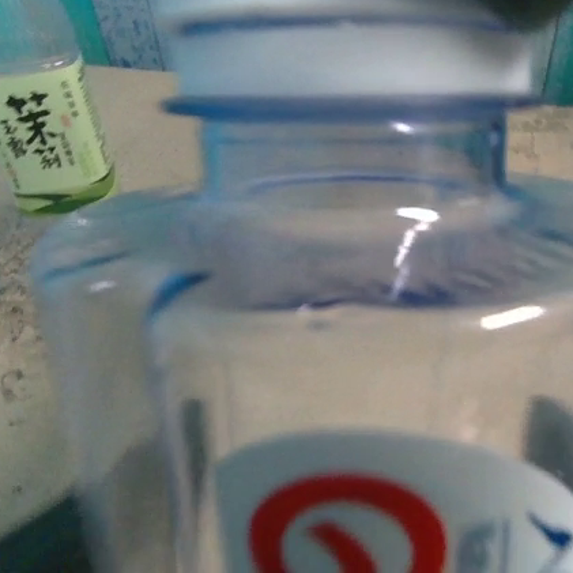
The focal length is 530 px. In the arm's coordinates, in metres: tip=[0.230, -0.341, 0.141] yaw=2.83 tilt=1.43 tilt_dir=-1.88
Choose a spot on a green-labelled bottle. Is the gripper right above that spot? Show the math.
Green-labelled bottle: pixel (40, 112)
Going straight down, the gripper lands: below the image
Gap right in the image ≈ -0.182 m
Gap up in the image ≈ 0.224 m
Image right, in the arm's axes = (cos(yaw), sin(yaw)) = (cos(2.83), sin(2.83)) = (-0.952, 0.307)
Image up, in the arm's axes = (-sin(yaw), cos(yaw)) = (-0.307, -0.952)
Move = gap right × image right + gap up × image up = -0.182 × (-0.952, 0.307) + 0.224 × (-0.307, -0.952) = (0.104, -0.269) m
New position = tip + move = (0.230, -0.341) + (0.104, -0.269) = (0.334, -0.610) m
Length of the move = √(0.104² + (-0.269)²) = 0.288 m
Lined up (within 0.02 m)? 0.288 ≥ 0.02, so no
